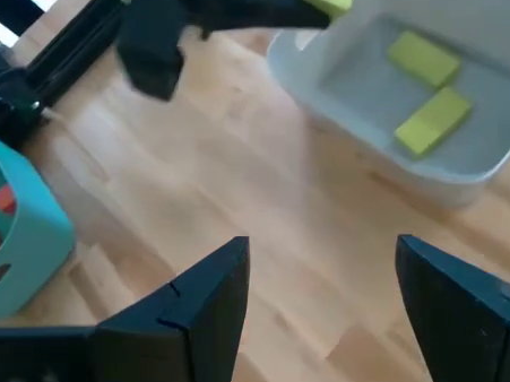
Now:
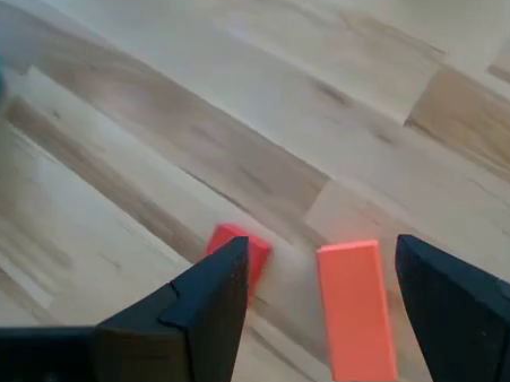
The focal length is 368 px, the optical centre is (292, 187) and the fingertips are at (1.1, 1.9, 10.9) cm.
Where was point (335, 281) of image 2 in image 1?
out of view
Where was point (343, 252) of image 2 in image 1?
out of view
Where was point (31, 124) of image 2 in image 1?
[83, 286]
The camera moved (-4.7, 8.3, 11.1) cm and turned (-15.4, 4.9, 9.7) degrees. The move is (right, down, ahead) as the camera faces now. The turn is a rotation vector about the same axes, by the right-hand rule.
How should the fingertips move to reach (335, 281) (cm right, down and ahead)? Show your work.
Match in image 1: out of view, so can't triangulate
Depth by eye ≈ 16.9 cm
Right of the camera = (x - centre x) · depth / focal length = (335 - 292) · 16.9 / 368 = 2.0 cm
Down from the camera = (y - centre y) · depth / focal length = (281 - 187) · 16.9 / 368 = 4.3 cm
Offset = (right, down, depth) - fingertips = (2.0, 4.3, 16.9) - (1.1, 1.9, 10.9) = (0.9, 2.4, 6.0) cm
Between the fingers? no
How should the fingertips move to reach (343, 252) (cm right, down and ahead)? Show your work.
Match in image 1: out of view, so can't triangulate
Depth by eye ≈ 16.8 cm
Right of the camera = (x - centre x) · depth / focal length = (343 - 292) · 16.8 / 368 = 2.3 cm
Down from the camera = (y - centre y) · depth / focal length = (252 - 187) · 16.8 / 368 = 3.0 cm
Offset = (right, down, depth) - fingertips = (2.3, 3.0, 16.8) - (1.1, 1.9, 10.9) = (1.2, 1.1, 5.9) cm
Between the fingers? no
